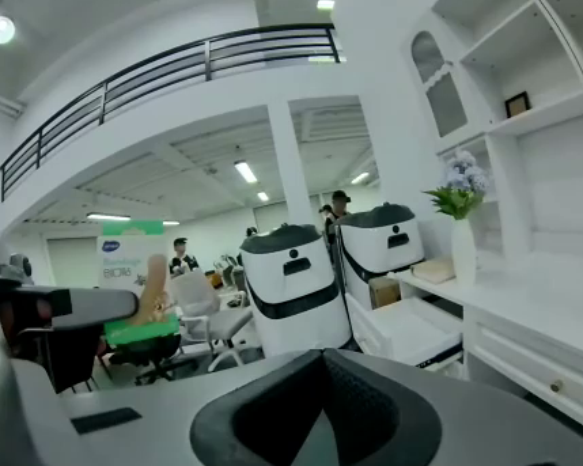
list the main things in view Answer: two white-and-black rounded machines, office chairs, white cabinet with drawers and shelves, vase of flowers, green and white package, people in the background, upper-level railing
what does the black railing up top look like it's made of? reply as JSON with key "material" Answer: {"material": "metal"}
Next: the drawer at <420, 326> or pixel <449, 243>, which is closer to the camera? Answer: drawer at <420, 326>
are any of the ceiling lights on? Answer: Yes, several ceiling lights are lit.
